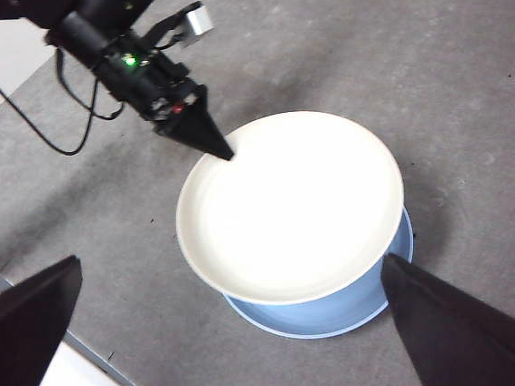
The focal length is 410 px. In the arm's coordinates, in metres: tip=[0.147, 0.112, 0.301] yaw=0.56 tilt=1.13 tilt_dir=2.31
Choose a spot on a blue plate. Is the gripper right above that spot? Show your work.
Blue plate: at (338, 313)
Going straight down, the gripper lands: below the picture
Offset right in the picture ≈ 0.004 m
Offset up in the picture ≈ 0.092 m
Picture right, in the arm's axes = (cos(yaw), sin(yaw)) = (cos(0.56), sin(0.56)) = (0.847, 0.531)
Picture up, in the arm's axes = (-sin(yaw), cos(yaw)) = (-0.531, 0.847)
Move = offset right × picture right + offset up × picture up = 0.004 × (0.847, 0.531) + 0.092 × (-0.531, 0.847) = (-0.045, 0.080) m
Target = tip + move = (0.147, 0.112) + (-0.045, 0.080) = (0.102, 0.192) m
Distance to move = √((-0.045)² + 0.080²) = 0.092 m
Lined up (within 0.02 m)? 0.092 ≥ 0.02, so no
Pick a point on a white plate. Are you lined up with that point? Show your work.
White plate: at (283, 224)
Going straight down, the gripper lands: below the picture
Offset right in the picture ≈ -0.024 m
Offset up in the picture ≈ 0.151 m
Picture right, in the arm's axes = (cos(yaw), sin(yaw)) = (cos(0.56), sin(0.56)) = (0.847, 0.531)
Picture up, in the arm's axes = (-sin(yaw), cos(yaw)) = (-0.531, 0.847)
Move = offset right × picture right + offset up × picture up = -0.024 × (0.847, 0.531) + 0.151 × (-0.531, 0.847) = (-0.101, 0.115) m
Target = tip + move = (0.147, 0.112) + (-0.101, 0.115) = (0.046, 0.227) m
Distance to move = √((-0.101)² + 0.115²) = 0.153 m
Lined up (within 0.02 m)? 0.153 ≥ 0.02, so no
